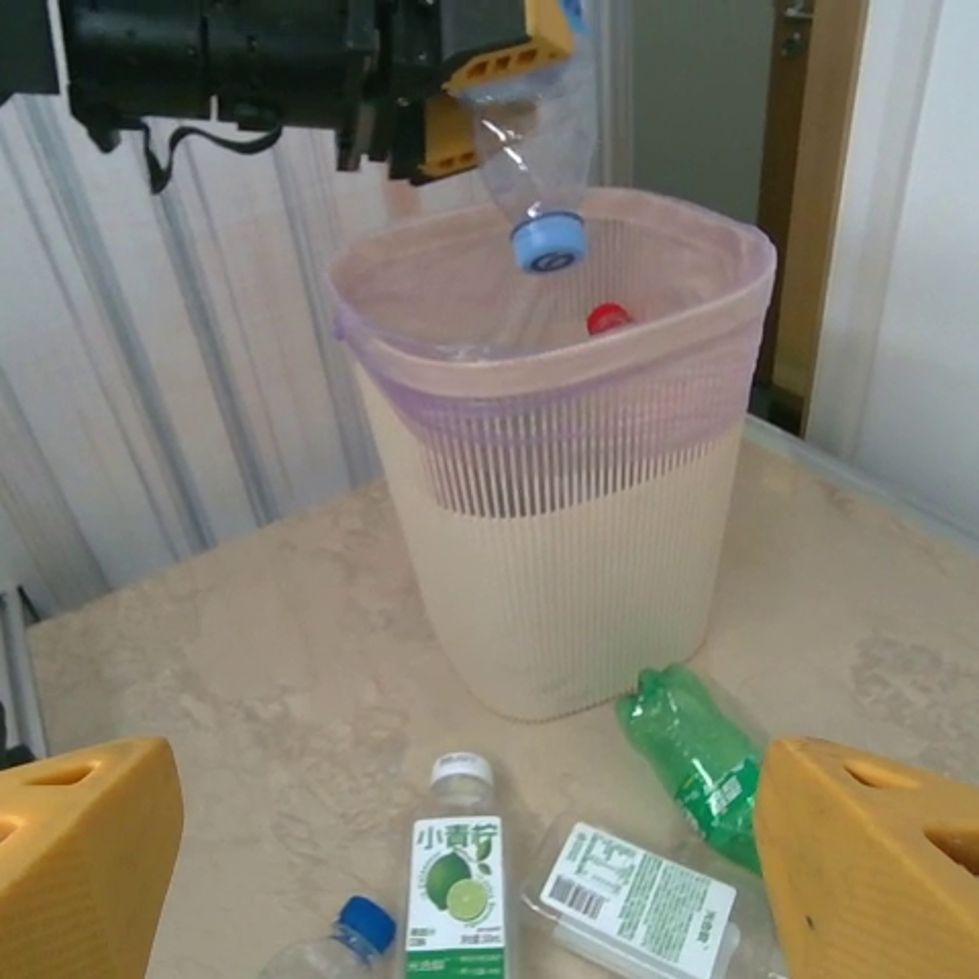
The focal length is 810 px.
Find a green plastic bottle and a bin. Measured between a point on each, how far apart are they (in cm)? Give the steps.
Green plastic bottle: pixel (700, 753), depth ≈ 47.9 cm
Bin: pixel (559, 457), depth ≈ 43.9 cm
Gap across the image ≈ 19.7 cm
Depth gap = 47.9 − 43.9 = 4.0 cm
Total distance = √(gap across the image² + depth gap²) = √(19.7² + 4.0²) = 20.1 cm
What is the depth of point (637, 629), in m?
0.553
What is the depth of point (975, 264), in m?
0.670
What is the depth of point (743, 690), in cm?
58.0
